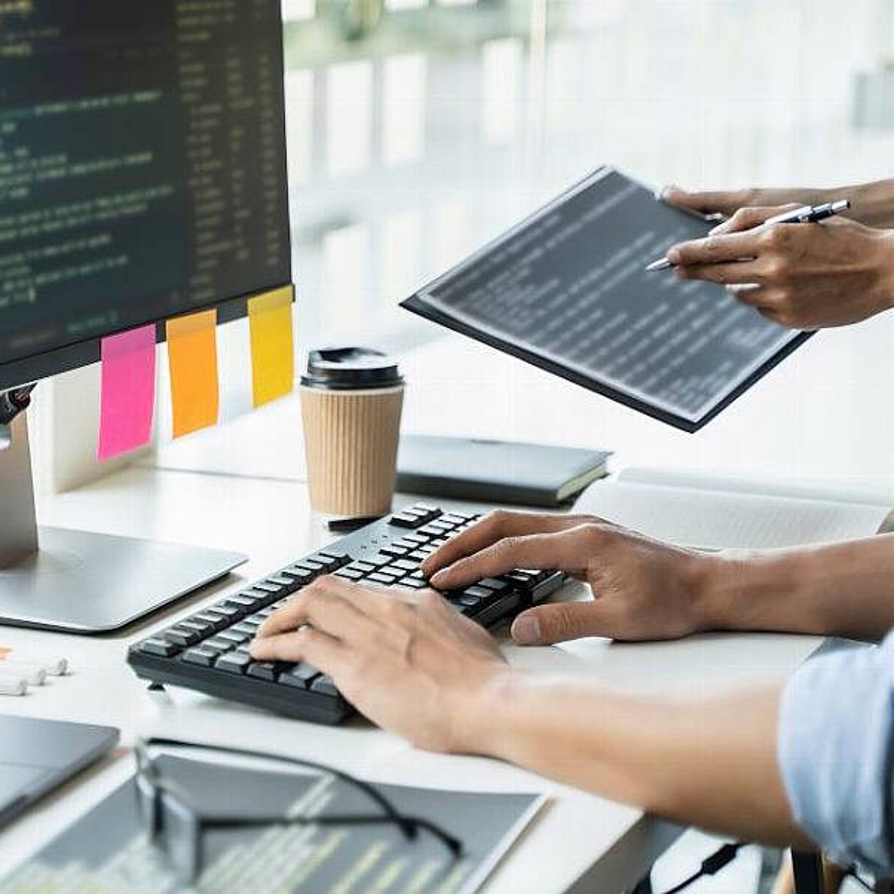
Measured from the camera, the open book is 1.80 meters away.
The spot at pixel column 101, row 622 lies at roughly 1.58 meters from the camera.
The black keyboard located at column 348, row 559 lies at a distance from the open book located at column 749, row 510 of about 0.33 meters.
The spot at pixel column 101, row 622 and the monitor stand located at column 30, row 551 sit about 0.14 meters from each other.
The spot at pixel column 227, row 116 lies at a distance from the spot at pixel column 39, row 156 of about 0.18 meters.
